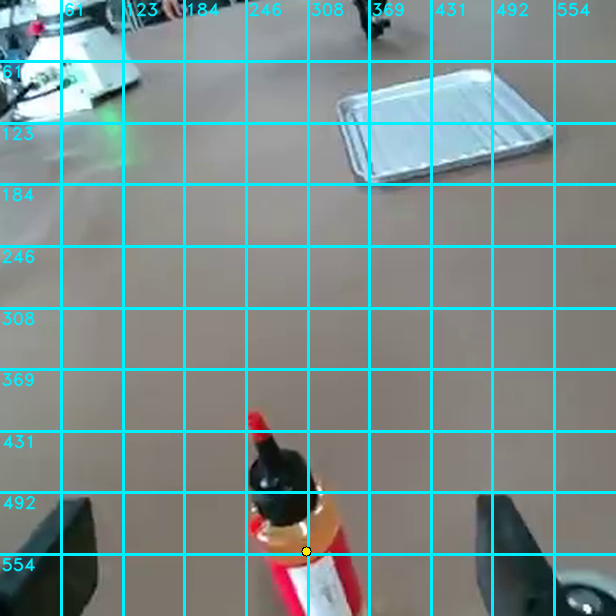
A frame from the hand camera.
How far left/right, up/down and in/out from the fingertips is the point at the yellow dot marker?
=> About 1 millimeter to the right, 52 millimeters down and 67 millimeters forward.
